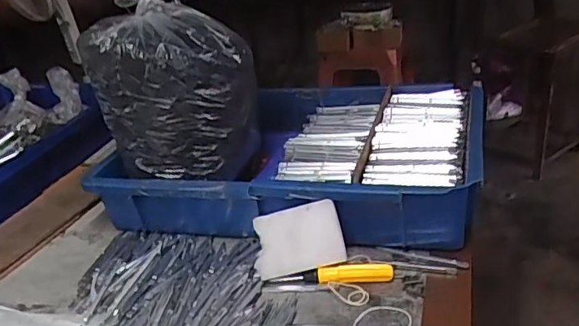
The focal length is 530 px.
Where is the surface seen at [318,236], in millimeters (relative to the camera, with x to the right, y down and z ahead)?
(27, 69, 501)

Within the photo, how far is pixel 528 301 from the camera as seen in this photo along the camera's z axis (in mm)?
1225

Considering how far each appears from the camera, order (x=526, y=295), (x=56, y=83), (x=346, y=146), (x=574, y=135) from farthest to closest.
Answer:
(x=574, y=135) > (x=526, y=295) > (x=56, y=83) > (x=346, y=146)

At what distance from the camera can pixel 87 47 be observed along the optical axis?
0.552 m

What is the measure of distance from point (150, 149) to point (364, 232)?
0.799ft

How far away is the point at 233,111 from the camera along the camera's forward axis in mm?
595

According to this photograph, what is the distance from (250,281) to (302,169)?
0.479 ft

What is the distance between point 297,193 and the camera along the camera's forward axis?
0.510 meters

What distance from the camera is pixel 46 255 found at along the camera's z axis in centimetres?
59.6

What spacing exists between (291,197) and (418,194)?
119mm

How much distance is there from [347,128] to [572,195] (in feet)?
3.712

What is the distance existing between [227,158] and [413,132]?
0.689 feet

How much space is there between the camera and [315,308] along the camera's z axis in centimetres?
47.4

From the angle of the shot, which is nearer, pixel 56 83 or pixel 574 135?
pixel 56 83

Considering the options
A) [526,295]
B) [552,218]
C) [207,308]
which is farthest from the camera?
[552,218]

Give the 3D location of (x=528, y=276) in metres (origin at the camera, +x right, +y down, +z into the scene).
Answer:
(0.581, 0.277, 1.301)

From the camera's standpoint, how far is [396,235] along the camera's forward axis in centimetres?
51.8

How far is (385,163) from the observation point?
1.793ft

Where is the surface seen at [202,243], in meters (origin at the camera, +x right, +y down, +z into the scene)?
(-0.094, 0.087, 0.576)

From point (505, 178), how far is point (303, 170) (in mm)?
1154

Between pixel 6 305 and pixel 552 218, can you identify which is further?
pixel 552 218

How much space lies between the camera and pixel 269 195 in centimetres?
51.8
